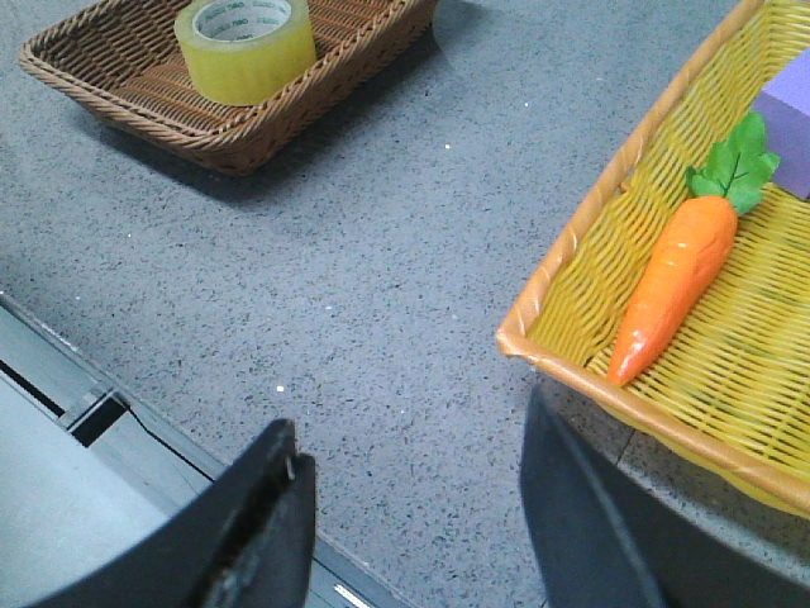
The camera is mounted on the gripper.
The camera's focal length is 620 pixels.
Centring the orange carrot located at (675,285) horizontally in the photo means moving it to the left.
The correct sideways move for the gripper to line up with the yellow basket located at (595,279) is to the right.
